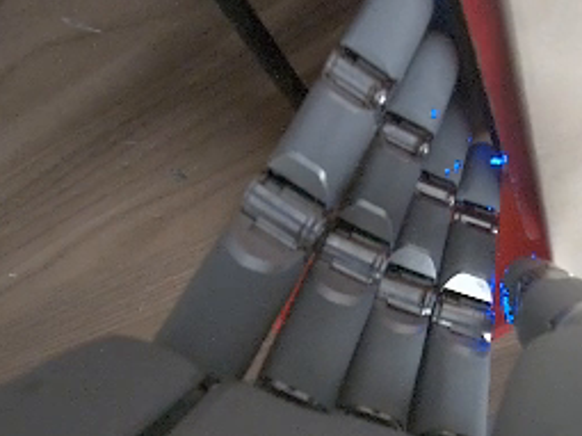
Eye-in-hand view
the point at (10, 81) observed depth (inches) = 9.6
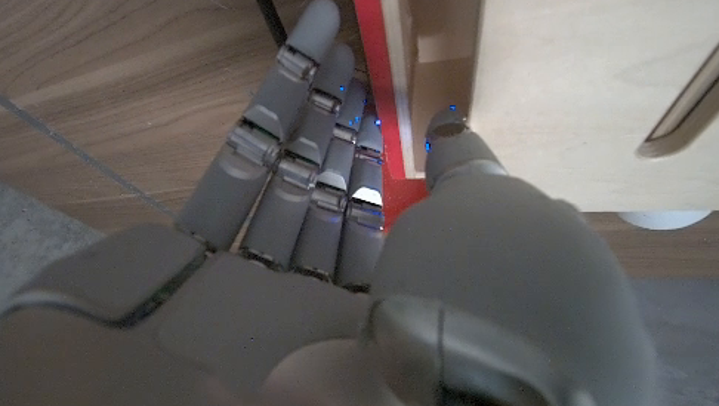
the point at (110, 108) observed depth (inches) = 12.2
